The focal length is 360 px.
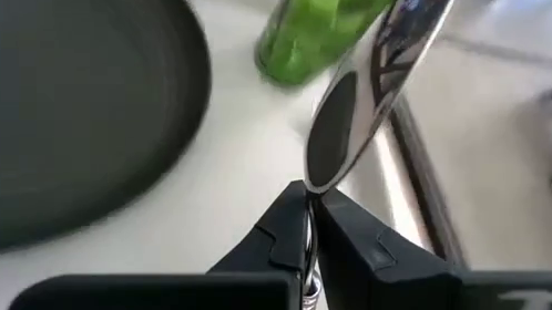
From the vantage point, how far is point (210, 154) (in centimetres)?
27.7

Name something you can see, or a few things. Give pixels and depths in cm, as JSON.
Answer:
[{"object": "green cup", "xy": [324, 9], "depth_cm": 25.0}, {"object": "spoon", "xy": [357, 125], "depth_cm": 8.1}]

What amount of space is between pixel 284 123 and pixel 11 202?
0.660 ft

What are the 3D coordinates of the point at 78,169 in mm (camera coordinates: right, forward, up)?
(-122, 224, -9)

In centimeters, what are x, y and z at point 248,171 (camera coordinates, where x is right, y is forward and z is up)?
(-2.1, 28.6, -1.2)

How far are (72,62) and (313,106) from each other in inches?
7.87

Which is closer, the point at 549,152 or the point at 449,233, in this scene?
the point at 449,233

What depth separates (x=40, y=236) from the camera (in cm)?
19.0

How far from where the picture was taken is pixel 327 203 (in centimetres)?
8.8

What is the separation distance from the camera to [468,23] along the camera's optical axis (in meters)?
2.413

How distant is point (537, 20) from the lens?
295.1 centimetres

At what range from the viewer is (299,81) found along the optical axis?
32.1 centimetres

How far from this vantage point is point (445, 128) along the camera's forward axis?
1838 mm

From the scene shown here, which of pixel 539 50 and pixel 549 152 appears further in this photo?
pixel 539 50

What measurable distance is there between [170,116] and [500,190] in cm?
202.3

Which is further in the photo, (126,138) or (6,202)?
(126,138)

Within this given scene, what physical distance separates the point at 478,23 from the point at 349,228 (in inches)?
116.42

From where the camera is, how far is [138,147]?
0.797 ft
